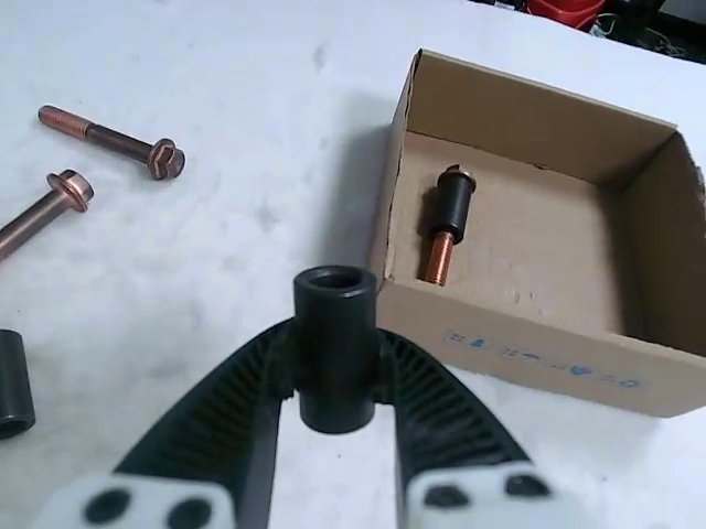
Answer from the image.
Query: How much distance lies between point (600, 391) and point (594, 164), point to point? Report lengths in centimetres. Just the number.
Result: 13.8
Query: Point (660, 115) is less than 60 cm from camera, true? Answer yes or no.
Result: Yes
Query: Checking: how far is point (474, 208) from my camera right now? Report lengths in centimetres. Just the number.
Result: 26.4
Query: If you stretched a string from point (579, 130) straight to point (660, 115), how long would it be? Report lengths in centimetres. Just the number.
Result: 13.1
